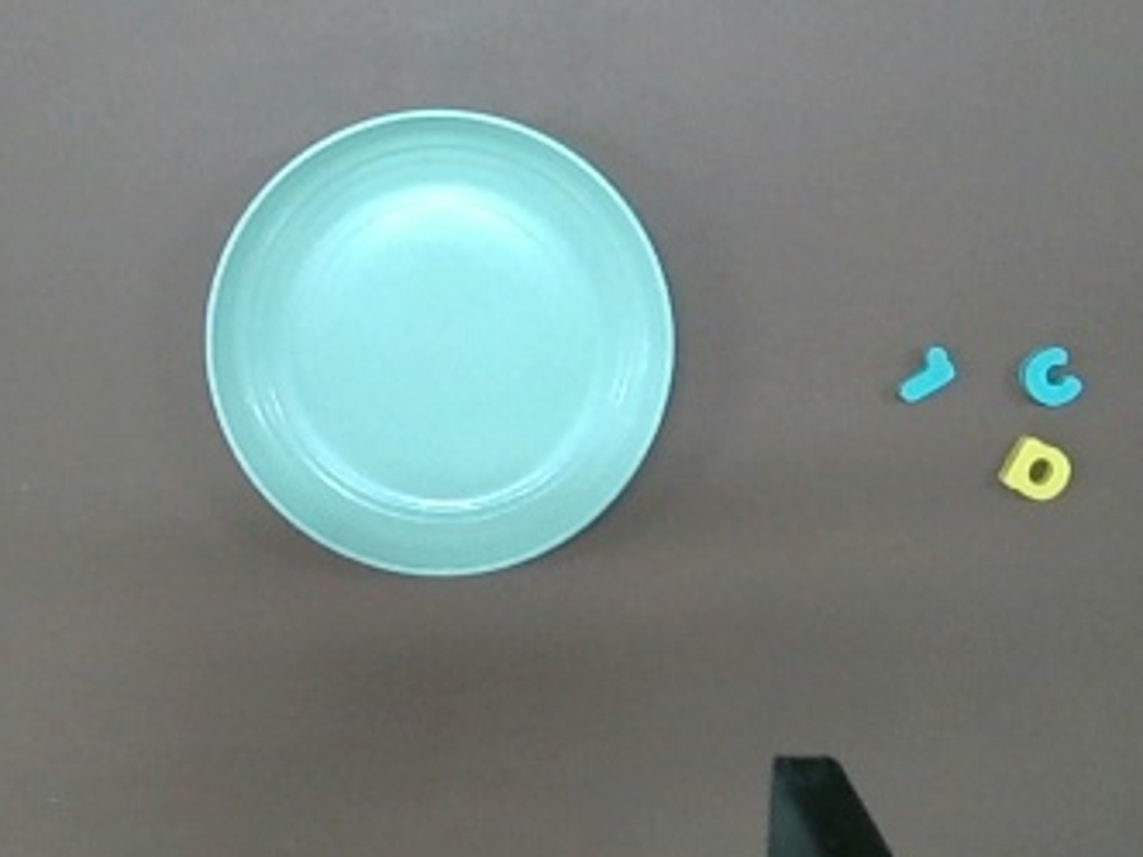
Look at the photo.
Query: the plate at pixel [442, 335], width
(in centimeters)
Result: 19.6 centimeters.
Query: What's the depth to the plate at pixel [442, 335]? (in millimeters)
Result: 581 millimeters.
